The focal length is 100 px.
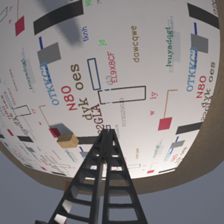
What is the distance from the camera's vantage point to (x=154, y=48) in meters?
0.111

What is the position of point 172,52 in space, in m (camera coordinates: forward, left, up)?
(0.110, -0.084, 0.085)

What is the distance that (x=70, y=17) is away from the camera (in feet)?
0.288

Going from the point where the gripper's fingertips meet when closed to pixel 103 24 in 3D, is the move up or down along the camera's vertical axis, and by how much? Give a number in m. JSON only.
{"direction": "up", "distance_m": 0.134}

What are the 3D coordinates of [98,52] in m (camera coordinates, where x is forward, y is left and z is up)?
(0.118, 0.018, 0.078)

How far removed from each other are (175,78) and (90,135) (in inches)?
7.33

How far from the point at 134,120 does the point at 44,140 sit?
23.7cm

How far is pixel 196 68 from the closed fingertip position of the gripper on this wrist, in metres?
0.170

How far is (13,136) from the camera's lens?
0.791 feet

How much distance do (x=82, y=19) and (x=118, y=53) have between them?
7.0cm

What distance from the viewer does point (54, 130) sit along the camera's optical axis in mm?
203

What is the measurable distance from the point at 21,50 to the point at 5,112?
196mm

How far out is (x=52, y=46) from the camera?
0.110 metres

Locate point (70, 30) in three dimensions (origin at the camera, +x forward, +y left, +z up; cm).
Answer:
(10.0, 5.8, 10.9)

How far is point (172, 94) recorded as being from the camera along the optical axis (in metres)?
0.147

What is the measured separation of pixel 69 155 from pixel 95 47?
0.887ft

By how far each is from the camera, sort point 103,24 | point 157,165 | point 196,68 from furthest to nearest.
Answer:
point 157,165
point 196,68
point 103,24

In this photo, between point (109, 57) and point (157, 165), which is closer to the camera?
point (109, 57)

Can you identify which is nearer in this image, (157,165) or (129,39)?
(129,39)

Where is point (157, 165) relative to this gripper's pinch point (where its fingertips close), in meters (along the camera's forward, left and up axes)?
(0.170, -0.151, -0.156)

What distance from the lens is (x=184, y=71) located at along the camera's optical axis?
0.123 m

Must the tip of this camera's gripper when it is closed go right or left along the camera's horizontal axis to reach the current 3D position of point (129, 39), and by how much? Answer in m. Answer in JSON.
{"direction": "right", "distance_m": 0.025}

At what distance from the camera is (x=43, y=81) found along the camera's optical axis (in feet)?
0.461

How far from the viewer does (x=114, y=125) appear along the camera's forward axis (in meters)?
0.186

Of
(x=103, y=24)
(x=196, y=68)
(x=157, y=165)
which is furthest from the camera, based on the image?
(x=157, y=165)

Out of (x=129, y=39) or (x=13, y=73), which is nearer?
(x=129, y=39)

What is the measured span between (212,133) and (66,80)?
1.985m
